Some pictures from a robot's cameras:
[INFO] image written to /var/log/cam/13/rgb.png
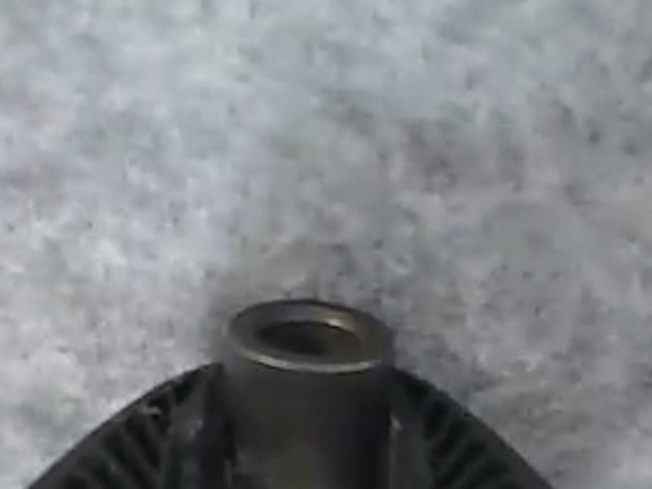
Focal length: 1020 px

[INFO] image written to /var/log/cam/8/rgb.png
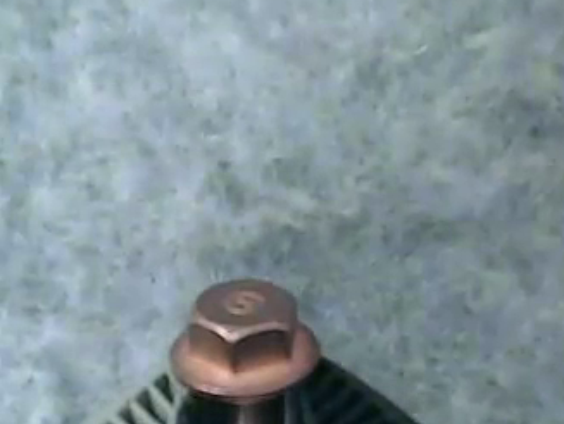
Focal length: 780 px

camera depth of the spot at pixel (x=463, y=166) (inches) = 4.9
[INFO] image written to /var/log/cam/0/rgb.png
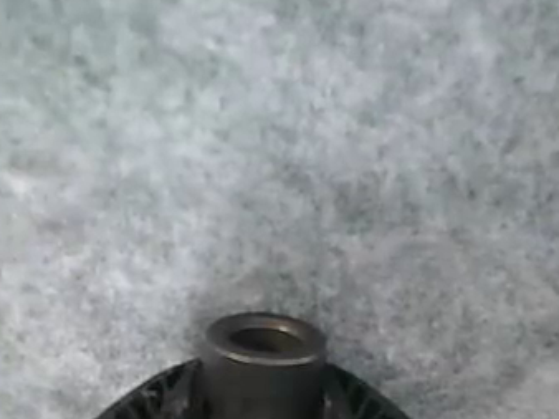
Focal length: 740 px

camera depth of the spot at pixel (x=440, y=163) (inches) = 4.3
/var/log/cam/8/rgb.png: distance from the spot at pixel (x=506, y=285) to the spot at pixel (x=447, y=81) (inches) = 1.3
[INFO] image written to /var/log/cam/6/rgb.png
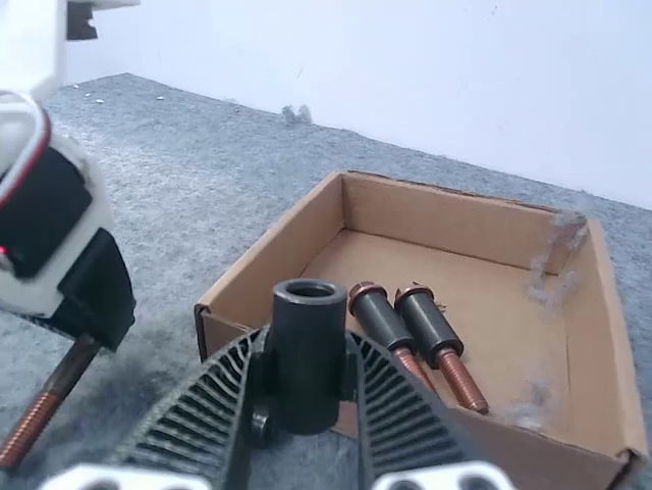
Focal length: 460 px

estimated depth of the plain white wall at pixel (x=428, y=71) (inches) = 17.6
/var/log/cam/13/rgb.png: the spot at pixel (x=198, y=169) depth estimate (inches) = 4.5
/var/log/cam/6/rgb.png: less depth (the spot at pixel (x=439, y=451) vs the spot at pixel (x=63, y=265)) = spot at pixel (x=439, y=451)
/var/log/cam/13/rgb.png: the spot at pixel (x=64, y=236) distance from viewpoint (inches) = 4.6
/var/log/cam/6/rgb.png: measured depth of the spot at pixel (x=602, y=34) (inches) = 14.3
